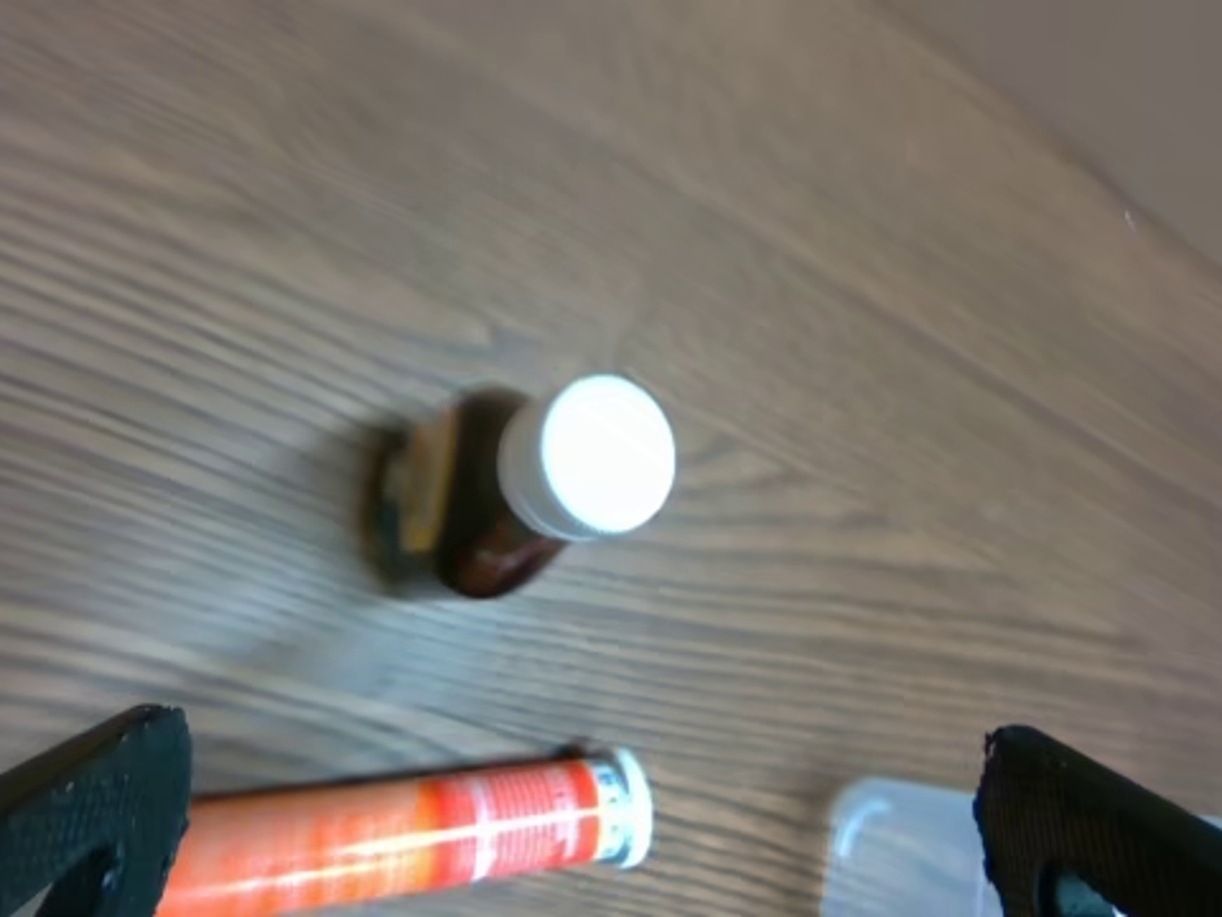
If someone blew on the orange tube from the side facing away from the middle of the photo, which way would it drift in the image, left or right?
right
Suppose the orange tube gets towed away from the white cap at (586, 447). Which side of the orange tube is at the back, right or left?
right
If this image were a map with north pointing down, which of the orange tube or the white cap at (586, 447) would lie further north?
the orange tube
